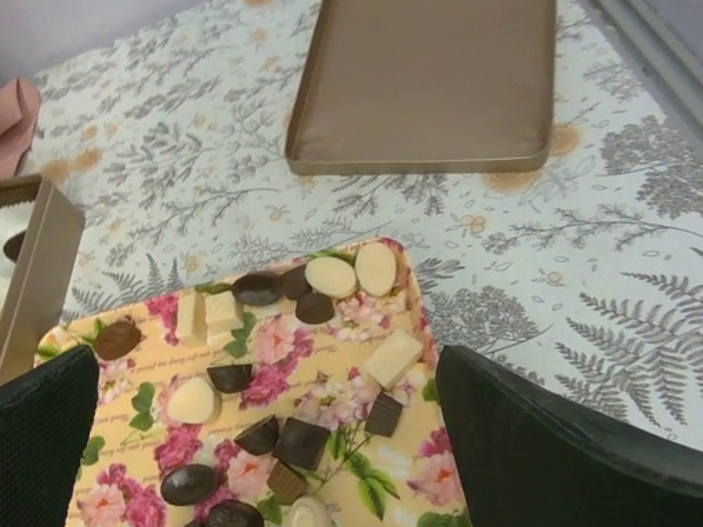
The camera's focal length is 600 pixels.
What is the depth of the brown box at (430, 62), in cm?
51.0
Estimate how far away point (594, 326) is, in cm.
36.1
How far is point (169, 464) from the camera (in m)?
0.399
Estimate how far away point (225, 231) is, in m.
0.490
